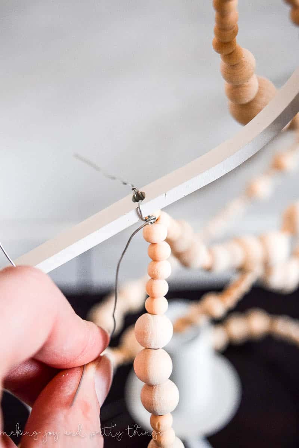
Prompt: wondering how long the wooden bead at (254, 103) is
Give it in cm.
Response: 2.0 cm.

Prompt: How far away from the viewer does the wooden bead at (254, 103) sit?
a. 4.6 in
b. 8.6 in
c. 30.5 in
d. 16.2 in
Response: b. 8.6 in

